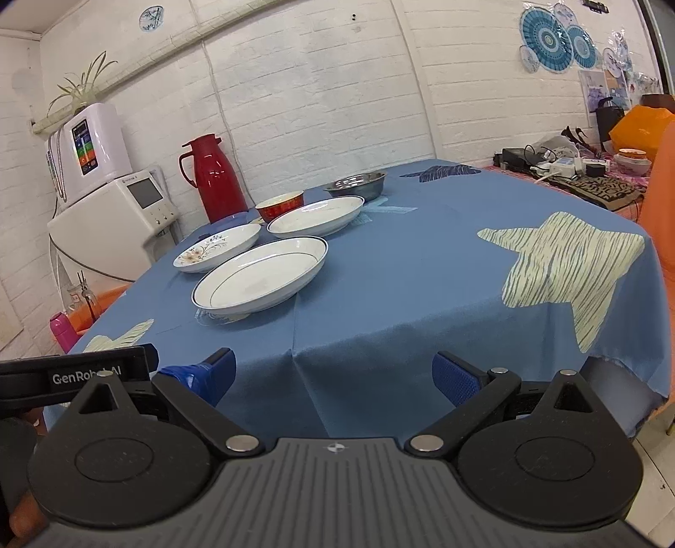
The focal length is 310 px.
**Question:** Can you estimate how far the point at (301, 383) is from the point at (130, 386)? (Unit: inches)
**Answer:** 7.8 in

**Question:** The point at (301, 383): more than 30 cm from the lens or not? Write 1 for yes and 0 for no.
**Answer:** 0

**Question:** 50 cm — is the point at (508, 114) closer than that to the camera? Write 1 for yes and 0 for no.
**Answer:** 0

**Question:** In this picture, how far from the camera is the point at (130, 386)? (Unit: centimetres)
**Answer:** 7.4 cm

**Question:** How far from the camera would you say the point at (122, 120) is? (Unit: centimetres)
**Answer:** 88.3 cm

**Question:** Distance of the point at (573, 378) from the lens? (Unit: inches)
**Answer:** 2.8 in

